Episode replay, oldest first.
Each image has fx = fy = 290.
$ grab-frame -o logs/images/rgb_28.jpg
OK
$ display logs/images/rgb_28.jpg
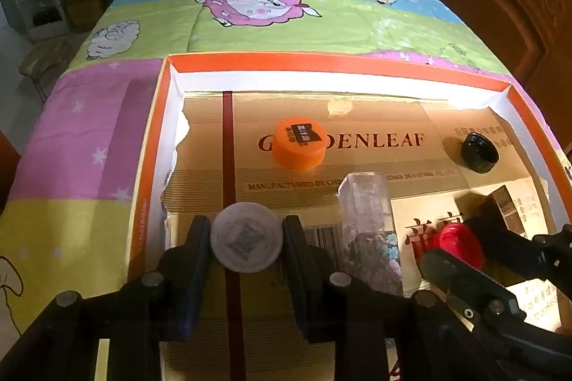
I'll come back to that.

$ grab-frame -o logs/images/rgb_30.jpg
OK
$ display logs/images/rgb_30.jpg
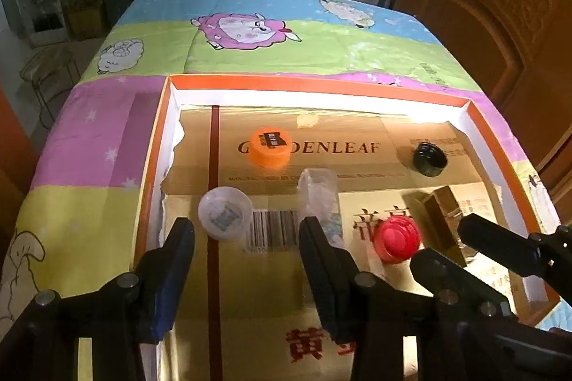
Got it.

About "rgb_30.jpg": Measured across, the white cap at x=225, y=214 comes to 0.03 metres.
